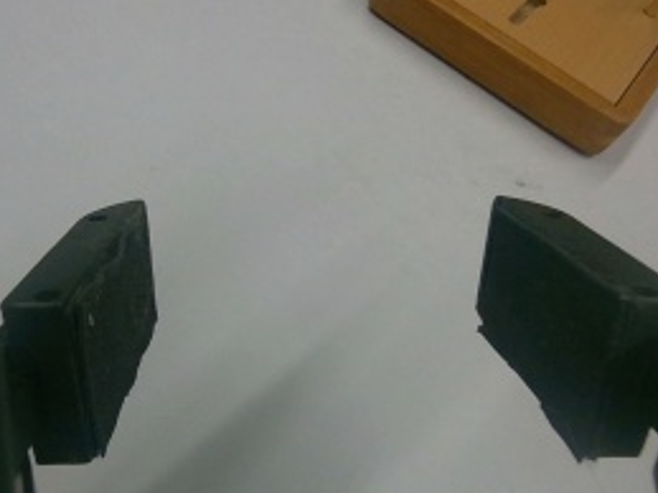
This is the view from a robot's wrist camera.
Operator: Which is nearer to the camera, would you say: the surface at <59, 433> or the wooden board seen at <577, 34>?
Robot: The surface at <59, 433>
Operator: the camera and the surface at <57, 6> less than 47 centimetres apart?
Robot: Yes
Operator: Okay, the surface at <97, 466> versus the surface at <572, 212>: which one's closer to the camera?
Robot: The surface at <97, 466>
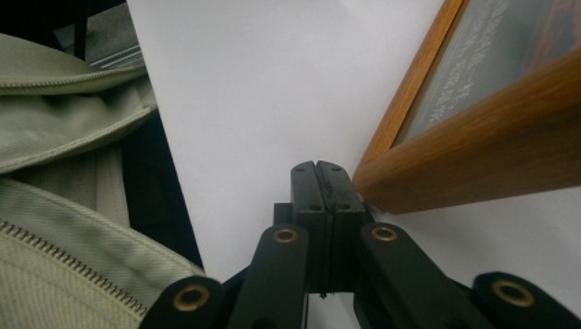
Operator: Which is nearer to the camera, would you say: the surface at <321, 102> or the surface at <455, 246>?
Robot: The surface at <455, 246>
Operator: the camera and the surface at <466, 281> less than 5.1 centimetres apart?
Robot: No
Operator: Okay, the surface at <424, 224> versus the surface at <272, 89>: which one's closer to the camera?
Robot: The surface at <424, 224>
